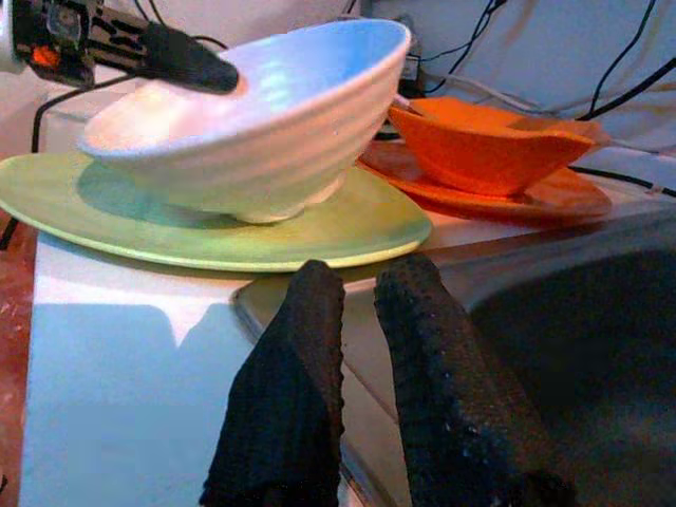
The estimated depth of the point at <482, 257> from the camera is 23 centimeters.
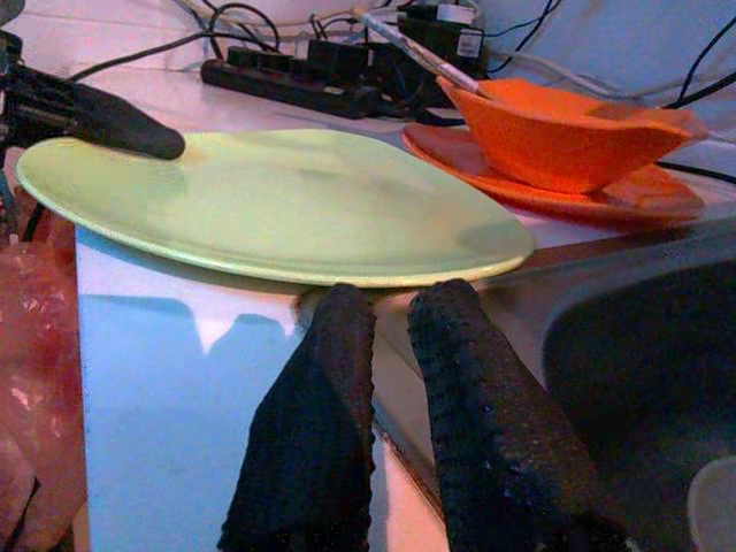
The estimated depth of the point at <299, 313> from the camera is 16 centimeters.
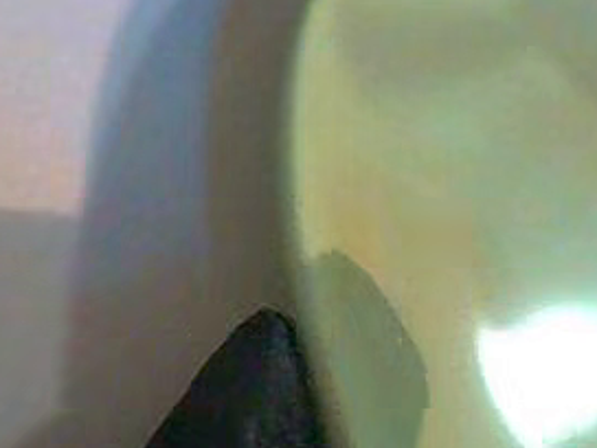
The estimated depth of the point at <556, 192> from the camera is 17 centimeters.
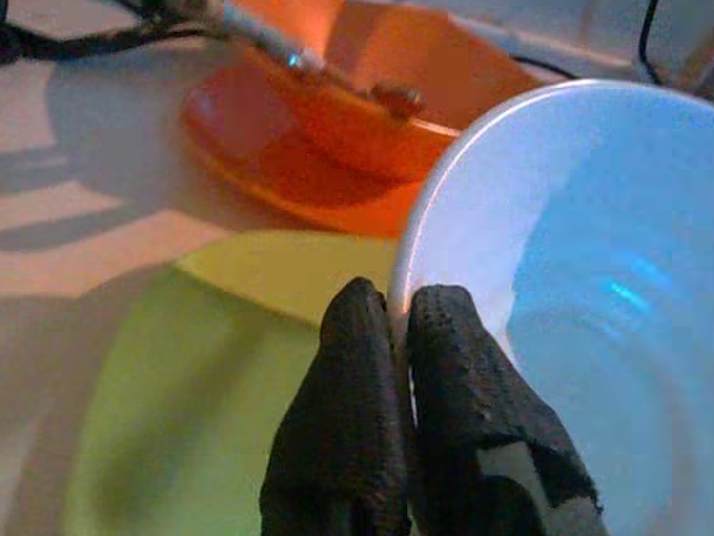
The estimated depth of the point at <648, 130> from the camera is 14 centimeters.
